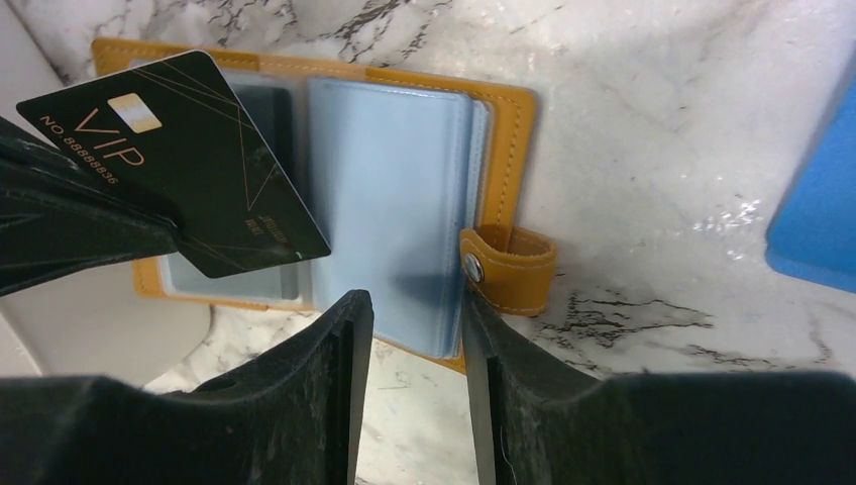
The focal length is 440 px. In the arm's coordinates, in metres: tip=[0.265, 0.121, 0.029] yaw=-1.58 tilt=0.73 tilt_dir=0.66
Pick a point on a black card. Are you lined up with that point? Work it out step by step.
Black card: pixel (152, 125)
Going straight down, the gripper lands at: (428, 291)
Gap right in the picture ~ -0.061 m
Gap up in the picture ~ 0.059 m
Picture right, in the arm's axes = (cos(yaw), sin(yaw)) = (cos(-1.58), sin(-1.58)) = (-0.009, -1.000)
Picture up, in the arm's axes = (-sin(yaw), cos(yaw)) = (1.000, -0.009)
Move = gap right * picture right + gap up * picture up = -0.061 * (-0.009, -1.000) + 0.059 * (1.000, -0.009) = (0.060, 0.060) m
Target = tip + move = (0.265, 0.121) + (0.060, 0.060) = (0.325, 0.181) m
Length of the move = sqrt(0.060**2 + 0.060**2) = 0.085 m
Lined up (within 0.02 m)? 0.085 >= 0.02, so no
